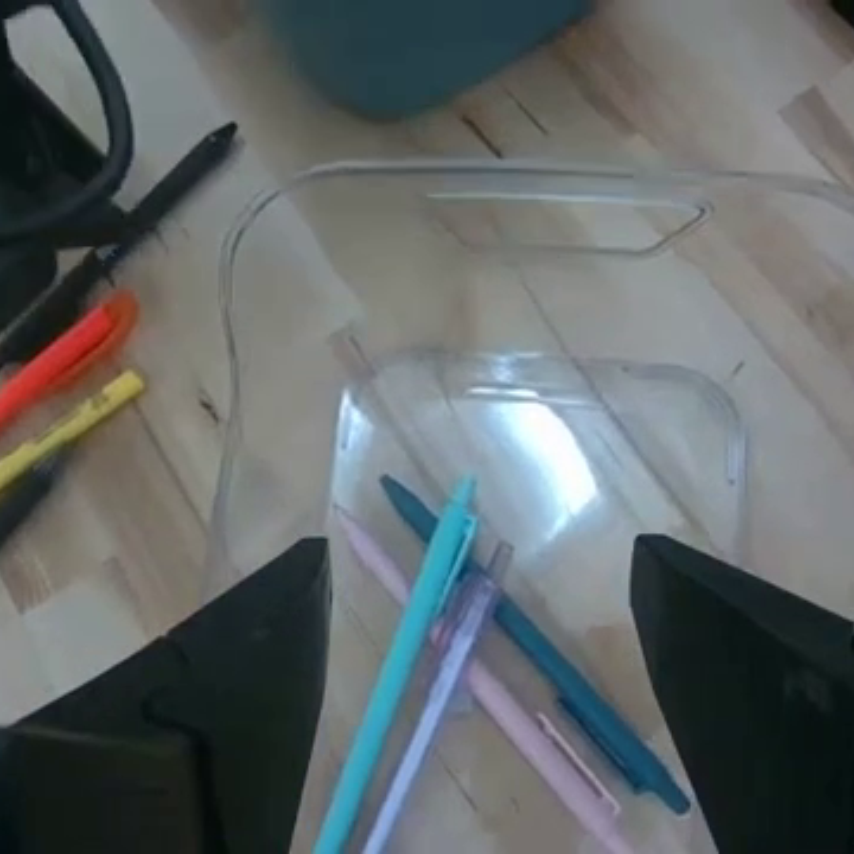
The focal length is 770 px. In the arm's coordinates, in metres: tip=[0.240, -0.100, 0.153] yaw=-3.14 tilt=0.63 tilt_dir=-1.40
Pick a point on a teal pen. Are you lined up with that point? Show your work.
Teal pen: at (449, 544)
Going straight down, the gripper lands at: (495, 607)
Gap right in the image ~ -0.014 m
Gap up in the image ~ 0.020 m
Image right, in the arm's axes = (cos(yaw), sin(yaw)) = (cos(-3.14), sin(-3.14)) = (-1.000, -0.002)
Image up, in the arm's axes = (-sin(yaw), cos(yaw)) = (0.002, -1.000)
Move = gap right * image right + gap up * image up = -0.014 * (-1.000, -0.002) + 0.020 * (0.002, -1.000) = (0.014, -0.020) m
Target = tip + move = (0.240, -0.100) + (0.014, -0.020) = (0.254, -0.120) m
Length of the move = sqrt(0.014**2 + (-0.020)**2) = 0.024 m
Lined up (within 0.02 m)? 0.024 >= 0.02, so no
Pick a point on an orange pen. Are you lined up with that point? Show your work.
Orange pen: at (91, 340)
Going straight down, the gripper lands at: (495, 607)
Gap right in the image ~ -0.159 m
Gap up in the image ~ 0.105 m
Image right, in the arm's axes = (cos(yaw), sin(yaw)) = (cos(-3.14), sin(-3.14)) = (-1.000, -0.002)
Image up, in the arm's axes = (-sin(yaw), cos(yaw)) = (0.002, -1.000)
Move = gap right * image right + gap up * image up = -0.159 * (-1.000, -0.002) + 0.105 * (0.002, -1.000) = (0.159, -0.105) m
Target = tip + move = (0.240, -0.100) + (0.159, -0.105) = (0.399, -0.205) m
Length of the move = sqrt(0.159**2 + (-0.105)**2) = 0.191 m
Lined up (within 0.02 m)? 0.191 >= 0.02, so no
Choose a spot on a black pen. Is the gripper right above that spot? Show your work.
Black pen: at (34, 335)
Going straight down, the gripper lands at: (495, 607)
Gap right in the image ~ -0.186 m
Gap up in the image ~ 0.109 m
Image right, in the arm's axes = (cos(yaw), sin(yaw)) = (cos(-3.14), sin(-3.14)) = (-1.000, -0.002)
Image up, in the arm's axes = (-sin(yaw), cos(yaw)) = (0.002, -1.000)
Move = gap right * image right + gap up * image up = -0.186 * (-1.000, -0.002) + 0.109 * (0.002, -1.000) = (0.186, -0.109) m
Target = tip + move = (0.240, -0.100) + (0.186, -0.109) = (0.426, -0.209) m
Length of the move = sqrt(0.186**2 + (-0.109)**2) = 0.216 m
Lined up (within 0.02 m)? 0.216 >= 0.02, so no
